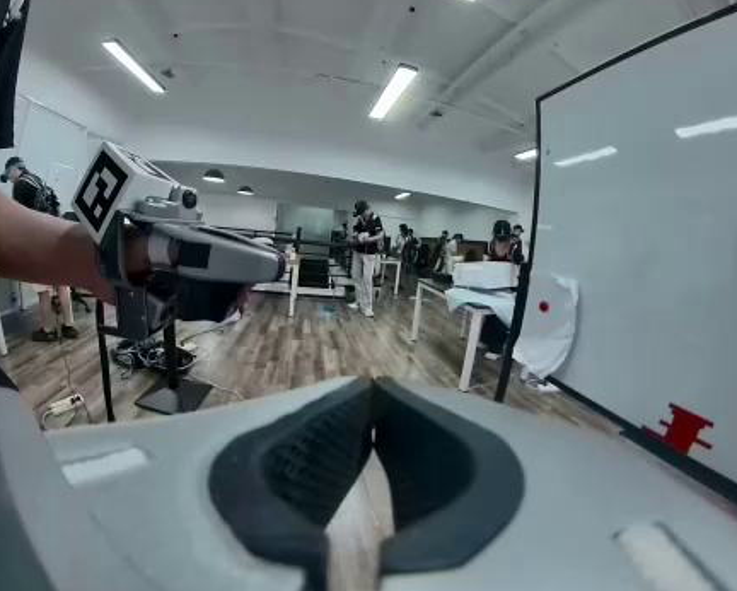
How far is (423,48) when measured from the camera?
2311 mm

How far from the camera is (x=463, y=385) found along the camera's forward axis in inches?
85.73

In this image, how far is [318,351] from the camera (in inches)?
106.75

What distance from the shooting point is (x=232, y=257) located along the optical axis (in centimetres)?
17.6

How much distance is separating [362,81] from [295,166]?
180.8 centimetres

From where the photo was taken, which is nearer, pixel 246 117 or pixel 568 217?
pixel 568 217

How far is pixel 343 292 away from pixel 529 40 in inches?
185.17

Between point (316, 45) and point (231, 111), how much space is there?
6.741 feet

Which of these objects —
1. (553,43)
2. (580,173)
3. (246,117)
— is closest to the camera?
(580,173)

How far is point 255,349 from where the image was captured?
2.532m

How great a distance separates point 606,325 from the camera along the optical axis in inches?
19.65

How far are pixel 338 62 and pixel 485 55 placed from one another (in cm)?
203.2

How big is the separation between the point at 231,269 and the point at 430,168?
198.04 inches

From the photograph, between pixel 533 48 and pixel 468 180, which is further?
pixel 468 180

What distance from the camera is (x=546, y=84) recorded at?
2.351 m

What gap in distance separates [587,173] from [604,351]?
469 mm

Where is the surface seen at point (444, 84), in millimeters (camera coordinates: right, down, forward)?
(1136, -3084, 2946)

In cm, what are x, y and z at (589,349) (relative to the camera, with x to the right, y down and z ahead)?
(56.0, 15.9, 54.4)

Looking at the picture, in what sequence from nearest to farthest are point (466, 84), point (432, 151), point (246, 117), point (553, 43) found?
point (553, 43) < point (466, 84) < point (246, 117) < point (432, 151)

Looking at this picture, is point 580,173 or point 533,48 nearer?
point 580,173

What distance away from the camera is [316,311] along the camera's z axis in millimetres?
3963

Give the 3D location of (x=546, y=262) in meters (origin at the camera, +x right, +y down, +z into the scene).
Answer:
(0.549, -0.087, 0.694)

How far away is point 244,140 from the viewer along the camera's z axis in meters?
3.729
